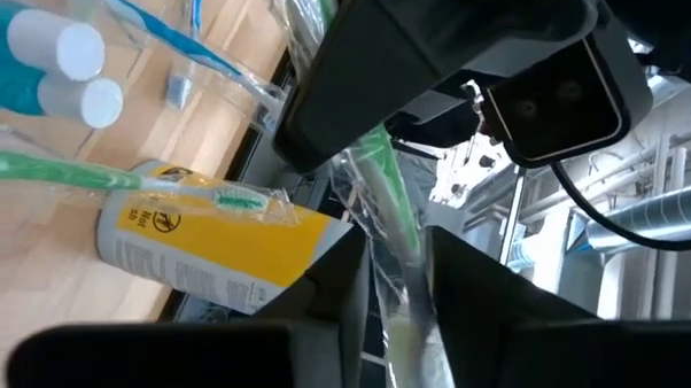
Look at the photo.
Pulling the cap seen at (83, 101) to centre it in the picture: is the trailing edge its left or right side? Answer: left
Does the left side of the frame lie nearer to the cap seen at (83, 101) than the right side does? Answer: yes
